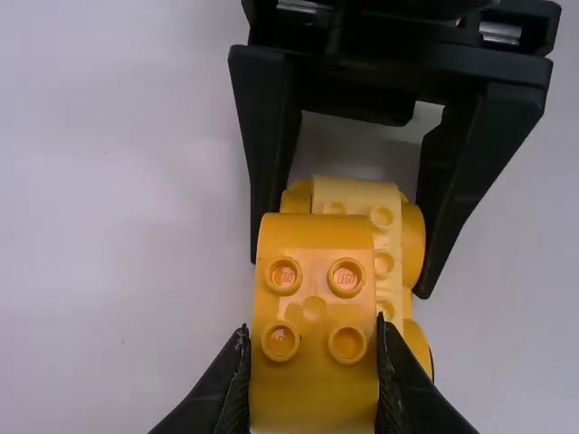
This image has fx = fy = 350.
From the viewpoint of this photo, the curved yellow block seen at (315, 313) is 9.1 cm away.
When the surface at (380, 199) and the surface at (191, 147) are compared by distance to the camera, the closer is the surface at (380, 199).
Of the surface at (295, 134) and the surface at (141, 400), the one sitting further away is the surface at (295, 134).
